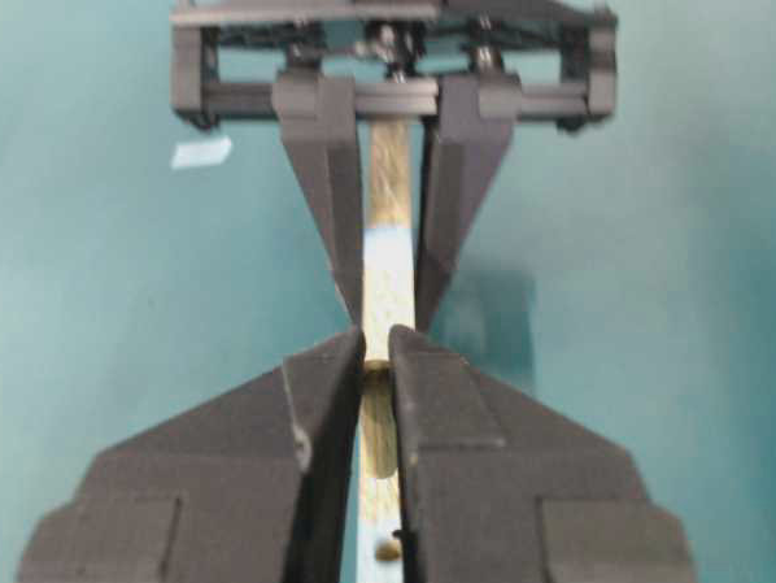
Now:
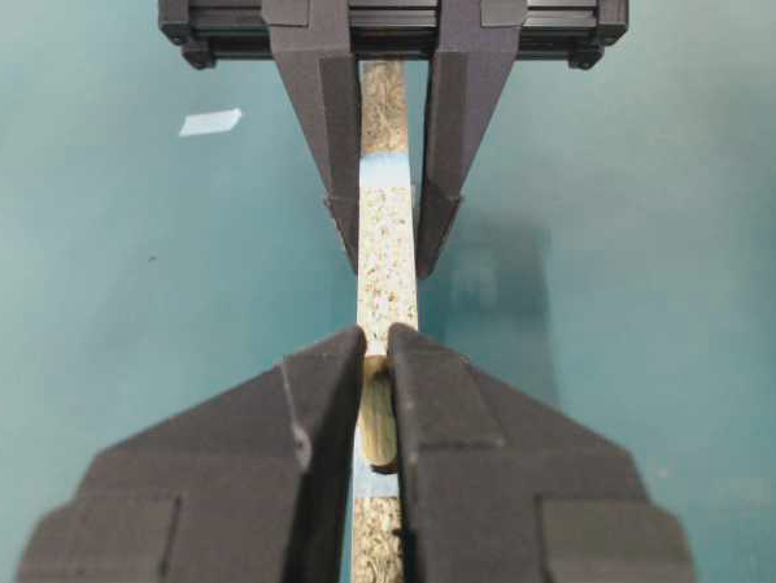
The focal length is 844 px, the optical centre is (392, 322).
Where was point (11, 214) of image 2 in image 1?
[45, 388]
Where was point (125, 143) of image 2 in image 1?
[148, 319]
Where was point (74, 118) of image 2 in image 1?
[101, 293]
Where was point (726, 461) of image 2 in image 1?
out of view
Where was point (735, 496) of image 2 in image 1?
out of view
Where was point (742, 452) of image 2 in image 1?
out of view
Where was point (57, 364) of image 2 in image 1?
hidden
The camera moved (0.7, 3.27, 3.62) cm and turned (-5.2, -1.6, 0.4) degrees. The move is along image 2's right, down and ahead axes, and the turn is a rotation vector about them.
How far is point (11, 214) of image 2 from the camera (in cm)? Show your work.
Match in image 1: (45, 388)
Lens distortion: small
With the camera's turn undone = (45, 388) rotated by (5.2, 1.6, -0.4) degrees = (73, 313)
Parallax in y = 313 − 214 = 99 px
Pixels from centre = 313 − 322 = -9 px
Depth = (focal length × move down − pixels from centre × move ahead) / parallax = (844 × 3.27 − (-9) × 3.62) / 99 = (2759.88 − (-32.58)) / 99 = 2792.46 / 99 = 28.2 cm
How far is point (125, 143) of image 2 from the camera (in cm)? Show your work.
Match in image 1: (148, 319)
Lens distortion: small
With the camera's turn undone = (148, 319) rotated by (5.2, 1.6, -0.4) degrees = (172, 244)
Parallax in y = 244 − 143 = 101 px
Pixels from centre = 244 − 322 = -78 px
Depth = (focal length × move down − pixels from centre × move ahead) / parallax = (844 × 3.27 − (-78) × 3.62) / 101 = (2759.88 − (-282.36)) / 101 = 3042.24 / 101 = 30.1 cm
